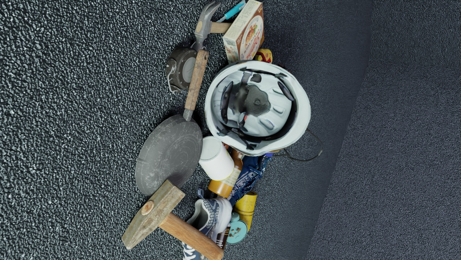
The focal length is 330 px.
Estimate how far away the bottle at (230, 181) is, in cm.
97.5
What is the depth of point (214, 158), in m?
0.851
